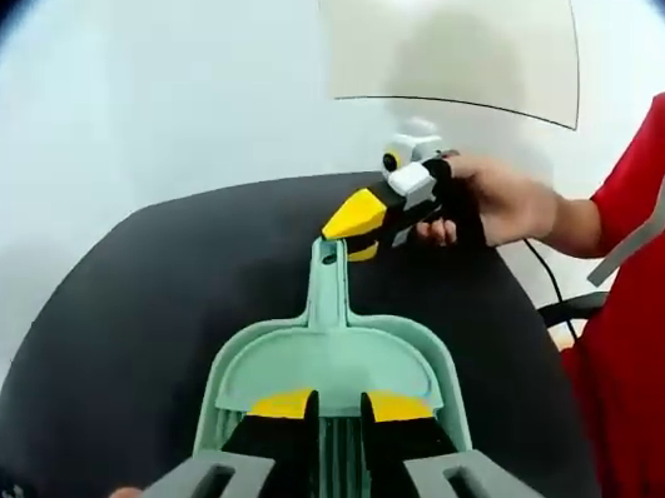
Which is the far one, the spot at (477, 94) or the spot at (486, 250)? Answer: spot at (477, 94)
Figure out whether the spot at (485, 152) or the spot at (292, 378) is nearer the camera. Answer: spot at (292, 378)
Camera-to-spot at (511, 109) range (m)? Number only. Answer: 0.397
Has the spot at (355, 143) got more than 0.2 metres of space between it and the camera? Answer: Yes
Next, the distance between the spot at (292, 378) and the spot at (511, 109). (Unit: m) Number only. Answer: 0.597
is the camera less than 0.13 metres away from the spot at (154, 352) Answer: No
